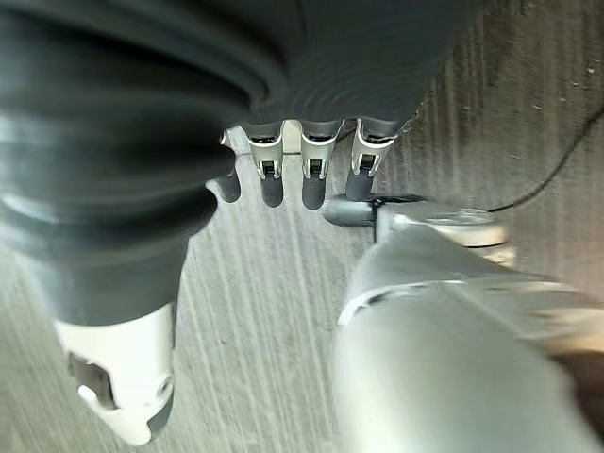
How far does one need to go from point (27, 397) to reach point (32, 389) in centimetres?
5.3

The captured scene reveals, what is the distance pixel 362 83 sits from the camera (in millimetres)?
68

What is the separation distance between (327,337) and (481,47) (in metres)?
0.666

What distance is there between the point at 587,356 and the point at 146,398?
0.206 m

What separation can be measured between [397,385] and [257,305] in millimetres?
640

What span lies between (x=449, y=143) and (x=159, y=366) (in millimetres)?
656

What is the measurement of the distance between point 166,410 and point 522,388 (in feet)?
0.523

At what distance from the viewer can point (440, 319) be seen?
193 millimetres

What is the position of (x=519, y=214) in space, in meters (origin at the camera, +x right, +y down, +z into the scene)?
(0.454, -0.056, 0.582)

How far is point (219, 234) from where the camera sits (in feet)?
2.437

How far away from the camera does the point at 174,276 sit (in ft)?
0.205

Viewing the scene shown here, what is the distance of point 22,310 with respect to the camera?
3.109ft

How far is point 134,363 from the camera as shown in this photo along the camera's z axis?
6.5 centimetres

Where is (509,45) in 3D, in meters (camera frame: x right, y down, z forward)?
(0.396, -0.351, 0.524)

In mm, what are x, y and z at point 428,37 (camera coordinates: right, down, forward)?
(28, -40, 58)

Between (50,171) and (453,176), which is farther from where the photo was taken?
(453,176)

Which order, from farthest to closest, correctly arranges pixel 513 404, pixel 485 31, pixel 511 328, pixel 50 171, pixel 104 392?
pixel 485 31
pixel 511 328
pixel 513 404
pixel 104 392
pixel 50 171

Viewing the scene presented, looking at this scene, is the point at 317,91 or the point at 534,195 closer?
the point at 317,91

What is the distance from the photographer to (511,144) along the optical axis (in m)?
0.559

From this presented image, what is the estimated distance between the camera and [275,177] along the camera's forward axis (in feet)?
0.592

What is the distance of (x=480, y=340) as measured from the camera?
6.82 inches

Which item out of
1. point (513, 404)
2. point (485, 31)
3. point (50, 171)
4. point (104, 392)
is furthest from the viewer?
point (485, 31)

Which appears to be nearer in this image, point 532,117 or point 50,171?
point 50,171
